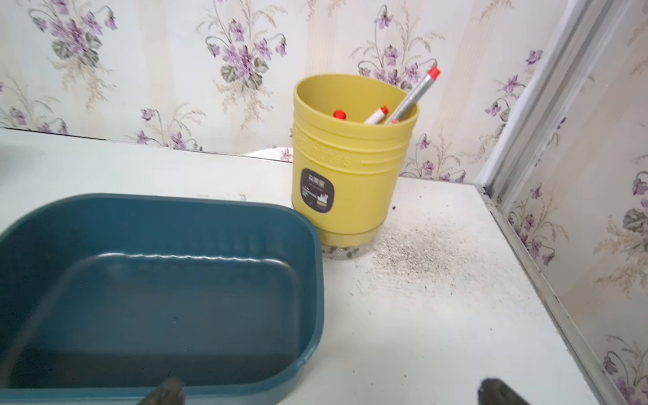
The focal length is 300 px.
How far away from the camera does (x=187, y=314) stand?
0.264 m

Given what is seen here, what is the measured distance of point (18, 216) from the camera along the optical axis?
1.109 feet

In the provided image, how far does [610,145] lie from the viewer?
35.6 cm

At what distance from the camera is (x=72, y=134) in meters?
0.500

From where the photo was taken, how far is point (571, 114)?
1.361 ft

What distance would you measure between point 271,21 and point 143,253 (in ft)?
1.061

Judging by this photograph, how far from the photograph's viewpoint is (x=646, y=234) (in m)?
0.304

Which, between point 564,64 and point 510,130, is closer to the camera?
point 564,64

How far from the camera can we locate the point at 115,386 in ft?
0.705

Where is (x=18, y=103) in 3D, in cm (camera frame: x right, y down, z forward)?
(-46.3, -14.0, 47.8)

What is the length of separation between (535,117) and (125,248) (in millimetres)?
558

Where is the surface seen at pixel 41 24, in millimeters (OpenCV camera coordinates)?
(-384, -226, 435)

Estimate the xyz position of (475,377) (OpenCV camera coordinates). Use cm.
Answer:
(13.2, 14.3, 25.1)

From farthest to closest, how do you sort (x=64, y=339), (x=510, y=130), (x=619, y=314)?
(x=510, y=130), (x=619, y=314), (x=64, y=339)

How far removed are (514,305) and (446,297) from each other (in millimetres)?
75

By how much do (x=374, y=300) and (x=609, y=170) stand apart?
0.319 meters

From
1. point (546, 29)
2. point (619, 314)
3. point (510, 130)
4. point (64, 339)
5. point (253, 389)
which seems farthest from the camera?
point (510, 130)

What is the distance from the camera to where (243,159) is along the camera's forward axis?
0.472 metres

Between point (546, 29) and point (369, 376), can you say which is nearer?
point (369, 376)

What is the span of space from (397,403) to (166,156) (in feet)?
1.404

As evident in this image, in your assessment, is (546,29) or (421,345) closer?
(421,345)

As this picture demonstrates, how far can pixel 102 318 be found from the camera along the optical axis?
9.93 inches

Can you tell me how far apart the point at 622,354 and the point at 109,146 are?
0.697 metres
